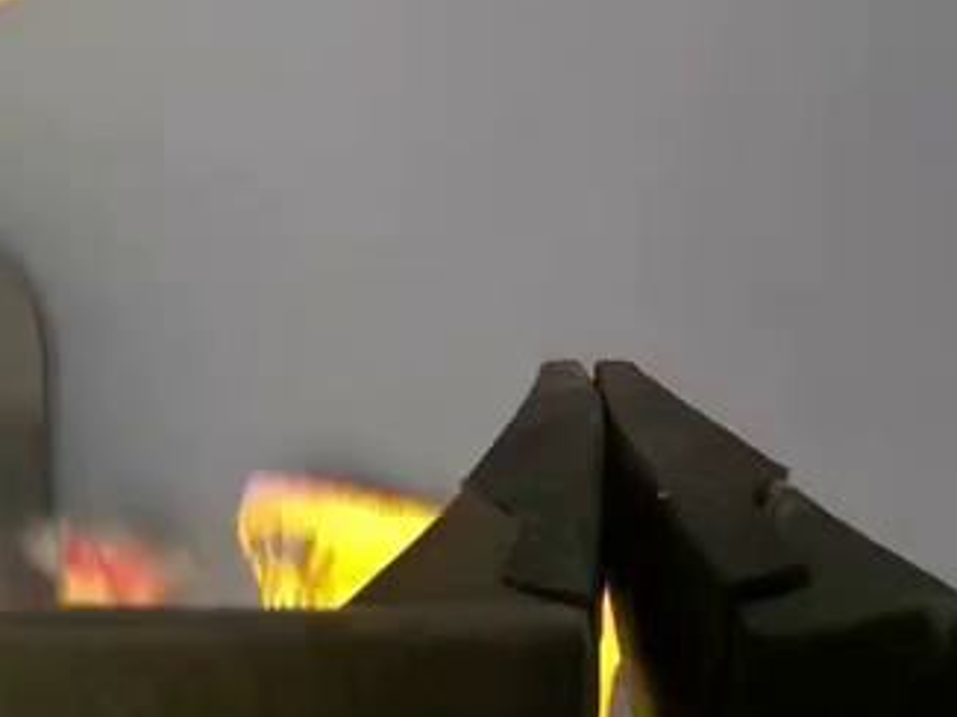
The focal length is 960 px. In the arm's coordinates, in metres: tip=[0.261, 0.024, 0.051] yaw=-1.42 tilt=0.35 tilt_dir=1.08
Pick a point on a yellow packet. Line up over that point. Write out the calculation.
Yellow packet: pixel (324, 542)
Where the gripper would land: (655, 321)
Offset right in the picture ≈ -0.064 m
Offset up in the picture ≈ -0.047 m
Picture right, in the arm's axes = (cos(yaw), sin(yaw)) = (cos(-1.42), sin(-1.42)) = (0.150, -0.989)
Picture up, in the arm's axes = (-sin(yaw), cos(yaw)) = (0.989, 0.150)
Move = offset right × picture right + offset up × picture up = -0.064 × (0.150, -0.989) + (-0.047) × (0.989, 0.150) = (-0.056, 0.056) m
New position = tip + move = (0.261, 0.024) + (-0.056, 0.056) = (0.205, 0.080) m
Distance to move = √((-0.056)² + 0.056²) = 0.079 m
Lined up already (within 0.02 m)? 0.079 ≥ 0.02, so no
